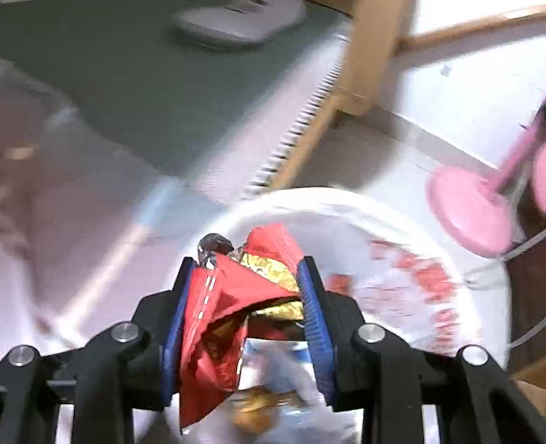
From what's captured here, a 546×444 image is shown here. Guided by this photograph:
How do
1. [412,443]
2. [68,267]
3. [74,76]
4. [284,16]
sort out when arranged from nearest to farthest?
[412,443]
[68,267]
[74,76]
[284,16]

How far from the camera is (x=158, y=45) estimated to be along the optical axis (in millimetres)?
593

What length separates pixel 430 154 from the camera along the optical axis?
4.146 feet

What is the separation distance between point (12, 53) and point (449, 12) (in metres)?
1.218

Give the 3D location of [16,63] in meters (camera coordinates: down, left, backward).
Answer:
(-0.278, 0.469, -0.467)

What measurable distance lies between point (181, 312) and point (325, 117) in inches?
22.47

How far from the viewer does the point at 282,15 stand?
727 millimetres

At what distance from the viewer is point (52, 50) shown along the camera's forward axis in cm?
51.5

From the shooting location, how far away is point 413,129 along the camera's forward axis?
1.231 metres

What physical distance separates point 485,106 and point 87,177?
4.101ft

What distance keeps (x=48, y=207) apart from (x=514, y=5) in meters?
1.299

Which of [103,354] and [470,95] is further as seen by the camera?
[470,95]

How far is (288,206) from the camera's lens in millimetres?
301

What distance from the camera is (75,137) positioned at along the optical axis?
38.8 centimetres

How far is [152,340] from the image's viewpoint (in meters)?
0.073

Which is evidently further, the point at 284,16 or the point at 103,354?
the point at 284,16

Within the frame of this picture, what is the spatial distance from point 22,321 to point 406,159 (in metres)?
1.247

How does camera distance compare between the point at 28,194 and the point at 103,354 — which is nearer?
the point at 103,354

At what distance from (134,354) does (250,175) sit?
14.90 inches

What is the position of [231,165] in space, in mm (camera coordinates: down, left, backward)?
(-71, 52, -436)

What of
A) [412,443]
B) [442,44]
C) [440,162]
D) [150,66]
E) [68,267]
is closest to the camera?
[412,443]

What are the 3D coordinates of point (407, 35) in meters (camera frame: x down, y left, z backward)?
(-0.611, -0.469, -1.007)

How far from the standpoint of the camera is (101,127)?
41.6cm
